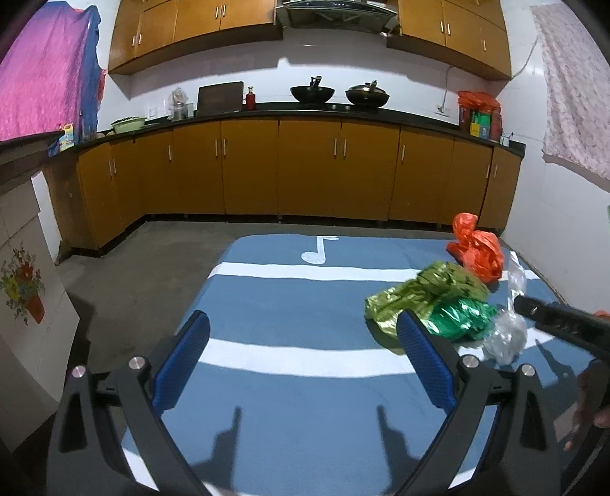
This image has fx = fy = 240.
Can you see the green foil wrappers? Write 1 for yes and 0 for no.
1

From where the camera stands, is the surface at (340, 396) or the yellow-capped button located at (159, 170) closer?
This photo doesn't show any yellow-capped button.

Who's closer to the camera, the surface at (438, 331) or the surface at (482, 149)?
The surface at (438, 331) is in front.

